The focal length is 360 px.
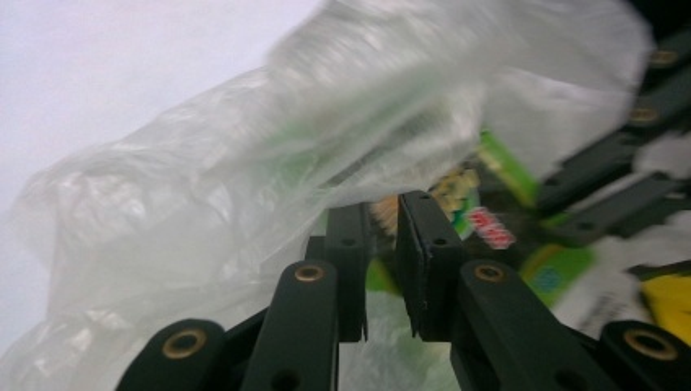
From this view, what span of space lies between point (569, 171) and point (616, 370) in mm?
95

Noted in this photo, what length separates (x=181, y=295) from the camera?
11.0 cm

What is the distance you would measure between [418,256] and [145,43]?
19.6 centimetres

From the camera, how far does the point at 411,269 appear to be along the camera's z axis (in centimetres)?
8.4

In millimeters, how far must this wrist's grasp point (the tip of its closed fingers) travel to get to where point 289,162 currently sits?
47

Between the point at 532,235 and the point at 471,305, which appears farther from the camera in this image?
the point at 532,235

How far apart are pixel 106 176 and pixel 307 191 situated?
7.8 cm

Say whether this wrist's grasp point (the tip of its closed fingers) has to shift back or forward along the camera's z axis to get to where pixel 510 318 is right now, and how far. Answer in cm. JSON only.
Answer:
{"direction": "back", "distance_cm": 5.6}

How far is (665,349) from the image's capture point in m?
0.06

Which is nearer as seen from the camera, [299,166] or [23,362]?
[23,362]

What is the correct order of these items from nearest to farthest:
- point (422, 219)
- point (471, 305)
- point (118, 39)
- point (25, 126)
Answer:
point (471, 305), point (422, 219), point (25, 126), point (118, 39)

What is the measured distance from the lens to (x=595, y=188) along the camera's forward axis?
0.411ft

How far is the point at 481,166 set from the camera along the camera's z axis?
0.560 ft

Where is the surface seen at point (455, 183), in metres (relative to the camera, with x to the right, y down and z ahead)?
(0.050, -0.006, 0.161)

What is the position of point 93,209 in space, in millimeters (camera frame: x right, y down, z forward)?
(-88, 5, 123)

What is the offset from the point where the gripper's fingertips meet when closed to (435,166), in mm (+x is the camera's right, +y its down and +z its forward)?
(31, -20, 44)

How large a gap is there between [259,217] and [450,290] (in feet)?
0.26

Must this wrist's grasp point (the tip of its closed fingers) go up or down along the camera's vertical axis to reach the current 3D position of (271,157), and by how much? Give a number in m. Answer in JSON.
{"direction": "up", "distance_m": 0.023}

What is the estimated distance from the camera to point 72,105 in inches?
6.52

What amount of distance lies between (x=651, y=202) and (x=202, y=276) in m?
0.15

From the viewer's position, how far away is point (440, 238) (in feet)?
0.26

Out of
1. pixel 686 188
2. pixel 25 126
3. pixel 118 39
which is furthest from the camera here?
pixel 118 39

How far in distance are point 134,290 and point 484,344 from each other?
10.1 cm

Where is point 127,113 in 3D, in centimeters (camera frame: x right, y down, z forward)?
(-10.6, -4.0, 17.0)

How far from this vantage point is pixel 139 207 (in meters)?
0.13

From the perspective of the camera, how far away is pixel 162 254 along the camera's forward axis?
0.12 meters
